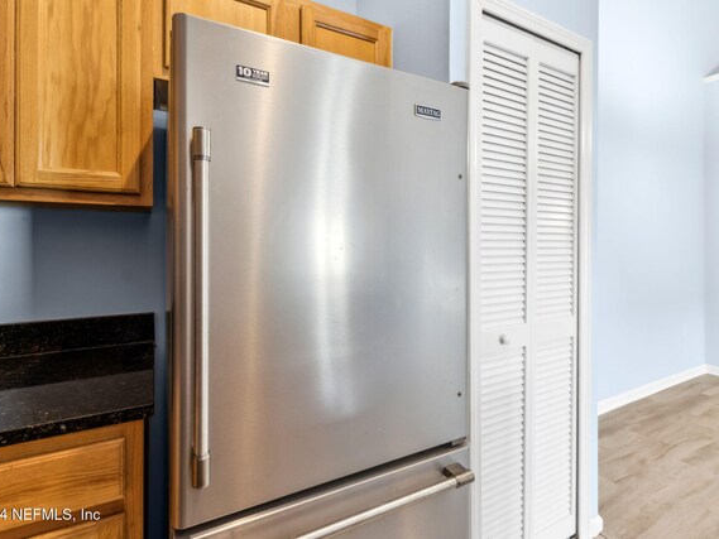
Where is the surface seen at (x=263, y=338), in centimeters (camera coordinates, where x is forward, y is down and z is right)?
(93, 15, -20)

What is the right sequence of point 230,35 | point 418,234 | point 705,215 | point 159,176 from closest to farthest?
point 230,35
point 418,234
point 159,176
point 705,215

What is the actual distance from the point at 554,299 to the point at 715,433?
2.35 metres

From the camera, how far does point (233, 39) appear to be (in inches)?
35.0

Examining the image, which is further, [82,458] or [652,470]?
[652,470]

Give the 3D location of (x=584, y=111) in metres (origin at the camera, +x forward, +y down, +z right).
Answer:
(1.84, -0.66, 0.95)

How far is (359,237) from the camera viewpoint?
3.47 ft

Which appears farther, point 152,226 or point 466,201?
point 152,226

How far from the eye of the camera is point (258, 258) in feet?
3.04

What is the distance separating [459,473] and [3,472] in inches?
41.4

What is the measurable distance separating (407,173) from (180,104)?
55 centimetres

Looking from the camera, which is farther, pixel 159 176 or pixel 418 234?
pixel 159 176

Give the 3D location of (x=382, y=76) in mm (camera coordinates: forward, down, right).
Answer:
(1080, -474, 56)

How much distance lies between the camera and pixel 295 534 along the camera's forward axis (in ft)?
3.26

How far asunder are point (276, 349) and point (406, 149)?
0.59 m

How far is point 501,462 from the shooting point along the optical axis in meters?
1.60

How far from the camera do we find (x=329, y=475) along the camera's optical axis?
1.03m

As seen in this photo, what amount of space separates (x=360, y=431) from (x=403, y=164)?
2.21 ft

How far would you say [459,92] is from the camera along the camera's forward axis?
1.23 meters

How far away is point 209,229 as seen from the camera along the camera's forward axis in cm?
87

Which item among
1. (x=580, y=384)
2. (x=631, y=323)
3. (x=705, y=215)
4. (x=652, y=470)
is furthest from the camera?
(x=705, y=215)

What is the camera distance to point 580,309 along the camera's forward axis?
1878mm

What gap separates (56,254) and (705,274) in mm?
5449
